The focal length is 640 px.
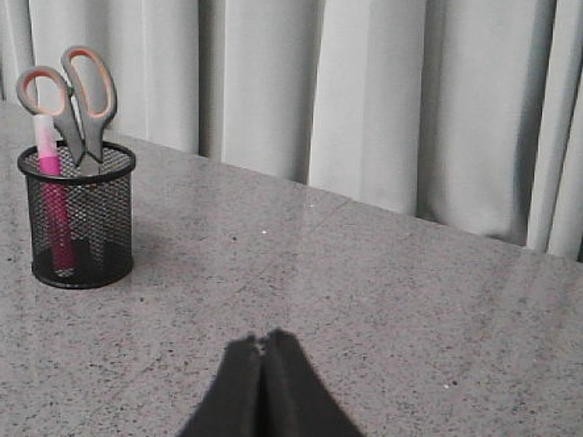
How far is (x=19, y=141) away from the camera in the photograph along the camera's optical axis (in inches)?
31.06

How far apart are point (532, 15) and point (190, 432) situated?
63.0 centimetres

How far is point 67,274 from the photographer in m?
0.507

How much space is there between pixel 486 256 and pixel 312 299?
199mm

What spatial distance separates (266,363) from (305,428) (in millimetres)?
19

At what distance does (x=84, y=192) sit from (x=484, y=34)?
0.422 m

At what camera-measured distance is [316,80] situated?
0.743 meters

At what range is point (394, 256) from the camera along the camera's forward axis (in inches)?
24.10

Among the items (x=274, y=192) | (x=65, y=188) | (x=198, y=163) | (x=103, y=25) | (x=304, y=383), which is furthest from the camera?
(x=103, y=25)

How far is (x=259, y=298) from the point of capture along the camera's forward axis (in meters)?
0.523

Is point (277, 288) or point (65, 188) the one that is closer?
point (65, 188)

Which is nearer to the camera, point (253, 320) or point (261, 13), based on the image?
point (253, 320)

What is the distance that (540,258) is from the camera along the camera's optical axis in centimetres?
63.4

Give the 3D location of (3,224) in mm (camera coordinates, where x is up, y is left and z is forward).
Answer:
(-5, 268, 592)

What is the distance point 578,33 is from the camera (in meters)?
0.598

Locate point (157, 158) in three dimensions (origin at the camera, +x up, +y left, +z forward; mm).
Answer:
(73, 165, 783)

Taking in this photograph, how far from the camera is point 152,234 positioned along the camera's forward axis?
0.604 m

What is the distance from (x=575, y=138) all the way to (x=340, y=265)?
25.9cm

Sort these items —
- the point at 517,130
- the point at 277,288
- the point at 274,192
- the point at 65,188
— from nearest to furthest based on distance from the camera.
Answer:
the point at 65,188, the point at 277,288, the point at 517,130, the point at 274,192

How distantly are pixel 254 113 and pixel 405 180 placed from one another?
192mm

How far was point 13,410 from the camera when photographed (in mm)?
383

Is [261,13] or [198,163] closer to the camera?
[261,13]

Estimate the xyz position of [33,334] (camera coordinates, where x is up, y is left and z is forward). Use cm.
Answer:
(-8.2, 18.1, 44.9)
